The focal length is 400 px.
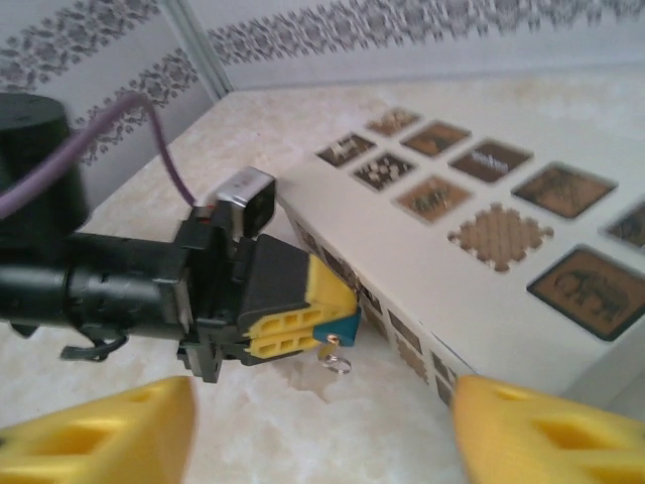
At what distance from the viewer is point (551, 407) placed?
73mm

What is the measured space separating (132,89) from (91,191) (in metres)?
0.200

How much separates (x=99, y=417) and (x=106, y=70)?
769 millimetres

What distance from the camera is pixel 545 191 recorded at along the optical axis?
22.2 cm

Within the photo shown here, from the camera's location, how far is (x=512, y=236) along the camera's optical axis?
0.679 feet

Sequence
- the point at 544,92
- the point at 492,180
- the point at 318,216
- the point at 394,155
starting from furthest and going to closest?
the point at 544,92 > the point at 394,155 > the point at 318,216 > the point at 492,180

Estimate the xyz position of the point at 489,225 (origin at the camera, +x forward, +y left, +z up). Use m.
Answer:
(0.218, -0.092, 0.012)

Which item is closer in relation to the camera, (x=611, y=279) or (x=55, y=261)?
(x=611, y=279)

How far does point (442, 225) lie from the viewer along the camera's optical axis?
22.8cm

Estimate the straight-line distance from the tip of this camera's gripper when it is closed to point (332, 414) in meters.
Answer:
0.194

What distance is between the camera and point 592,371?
156 mm

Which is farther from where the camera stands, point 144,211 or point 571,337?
point 144,211

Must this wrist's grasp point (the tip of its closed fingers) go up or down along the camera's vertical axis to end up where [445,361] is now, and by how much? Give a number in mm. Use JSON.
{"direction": "down", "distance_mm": 19}

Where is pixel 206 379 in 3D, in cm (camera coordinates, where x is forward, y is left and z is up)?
(24.3, 7.2, -8.2)

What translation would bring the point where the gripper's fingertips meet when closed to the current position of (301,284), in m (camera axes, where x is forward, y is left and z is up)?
(0.123, 0.012, 0.014)

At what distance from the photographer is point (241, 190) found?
0.271 metres

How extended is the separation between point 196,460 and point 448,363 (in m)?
0.203

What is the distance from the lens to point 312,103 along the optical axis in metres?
0.620

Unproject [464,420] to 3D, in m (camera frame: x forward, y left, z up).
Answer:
(0.090, -0.032, -0.040)

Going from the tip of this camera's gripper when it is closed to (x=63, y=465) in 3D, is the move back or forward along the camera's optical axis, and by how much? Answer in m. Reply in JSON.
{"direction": "back", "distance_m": 0.036}

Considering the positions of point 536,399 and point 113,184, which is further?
point 113,184

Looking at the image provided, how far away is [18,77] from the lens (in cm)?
59.0

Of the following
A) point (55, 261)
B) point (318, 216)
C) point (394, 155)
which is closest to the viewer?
point (55, 261)

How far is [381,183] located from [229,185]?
0.343 ft

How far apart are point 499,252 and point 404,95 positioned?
397 mm

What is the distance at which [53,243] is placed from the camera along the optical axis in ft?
0.642

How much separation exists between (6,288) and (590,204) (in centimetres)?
30.7
